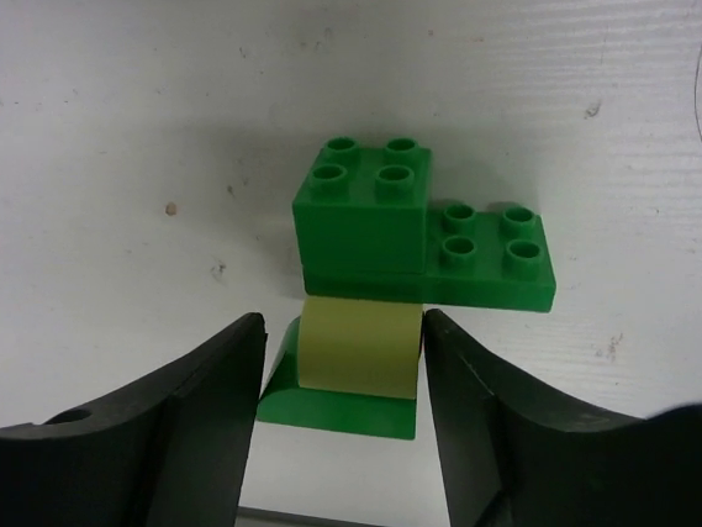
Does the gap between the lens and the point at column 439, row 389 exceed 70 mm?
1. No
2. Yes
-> 2.
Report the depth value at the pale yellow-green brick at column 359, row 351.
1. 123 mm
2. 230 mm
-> 1.
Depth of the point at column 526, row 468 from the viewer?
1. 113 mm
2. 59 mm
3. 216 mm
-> 2.
